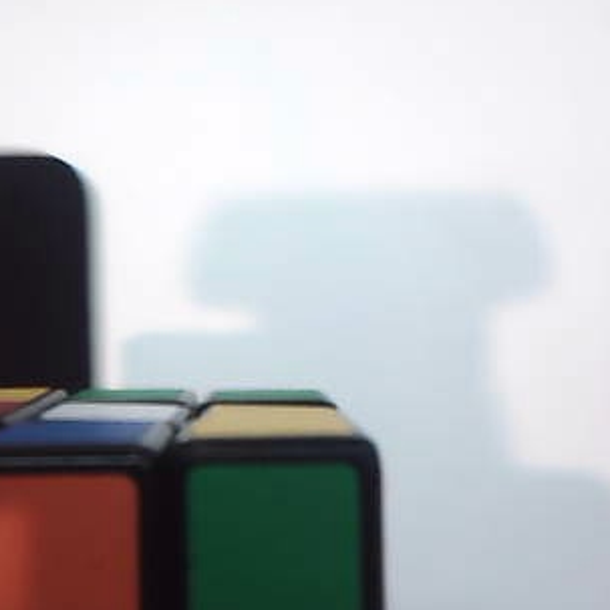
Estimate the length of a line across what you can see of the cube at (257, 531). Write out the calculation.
Real size ≈ 1.8 cm
Edges: (180, 531), (379, 531)
Size in the image = 379 - 180 = 199 px
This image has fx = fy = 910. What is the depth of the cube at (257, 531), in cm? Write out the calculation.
Depth = focal length · real size / size in the image = 910 · 1.8 / 199 = 8.2 cm
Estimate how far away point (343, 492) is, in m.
0.080
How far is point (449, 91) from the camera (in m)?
0.232
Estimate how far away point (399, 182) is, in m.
0.232
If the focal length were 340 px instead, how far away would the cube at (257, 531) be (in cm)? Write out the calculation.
Depth = focal length · real size / size in the image = 340 · 1.8 / 199 = 3.1 cm
